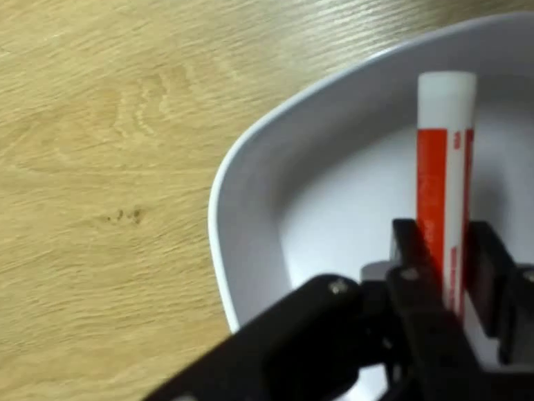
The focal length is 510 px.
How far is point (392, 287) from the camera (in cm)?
12.5
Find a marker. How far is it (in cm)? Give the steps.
Position in the image: (448, 87)
Endpoints: (417, 195), (467, 196)
Span in the image = sqrt((467 - 417)^2 + (196 - 195)^2) = 50 px
True span: about 1.6 cm
Distance = focal length * true span / span in the image = 510 * 1.6 / 50 = 16.3 cm
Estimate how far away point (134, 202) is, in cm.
28.0
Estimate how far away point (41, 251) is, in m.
0.294
